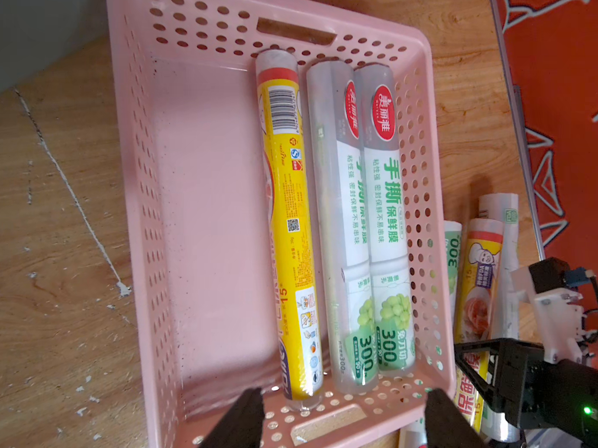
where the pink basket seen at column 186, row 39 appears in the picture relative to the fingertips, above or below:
above
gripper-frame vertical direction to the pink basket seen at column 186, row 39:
up
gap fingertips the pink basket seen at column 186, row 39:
0.275 m
